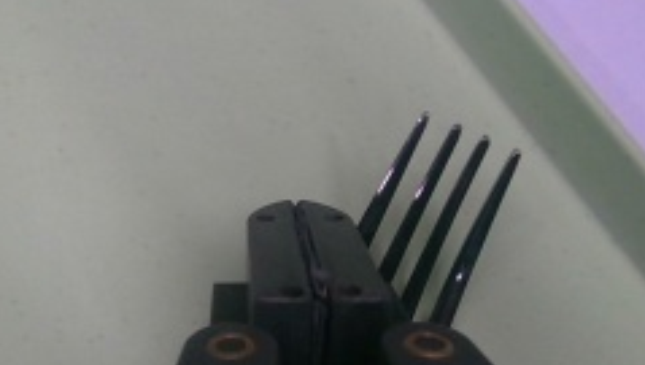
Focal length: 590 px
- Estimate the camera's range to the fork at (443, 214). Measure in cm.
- 12 centimetres.
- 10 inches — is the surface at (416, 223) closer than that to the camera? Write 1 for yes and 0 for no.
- 1
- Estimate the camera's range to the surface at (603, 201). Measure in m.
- 0.12 metres.
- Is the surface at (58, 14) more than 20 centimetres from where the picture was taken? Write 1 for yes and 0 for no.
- 0
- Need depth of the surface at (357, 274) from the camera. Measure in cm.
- 8 centimetres.
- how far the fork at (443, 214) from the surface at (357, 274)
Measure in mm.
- 47 millimetres.
